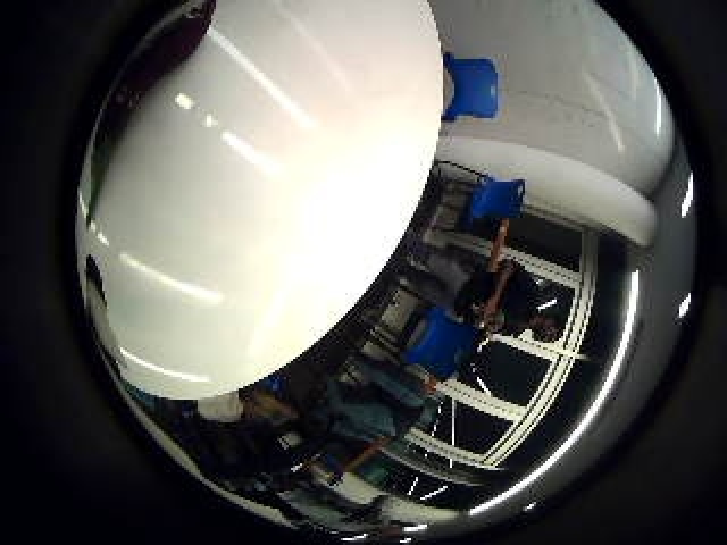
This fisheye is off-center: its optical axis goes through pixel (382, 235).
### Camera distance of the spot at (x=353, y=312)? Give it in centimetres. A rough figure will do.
167

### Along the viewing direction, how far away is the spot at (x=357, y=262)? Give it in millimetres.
334

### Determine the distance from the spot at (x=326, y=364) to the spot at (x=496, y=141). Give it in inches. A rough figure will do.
119

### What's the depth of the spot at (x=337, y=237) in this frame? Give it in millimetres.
275

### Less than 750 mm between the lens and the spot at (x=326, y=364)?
No

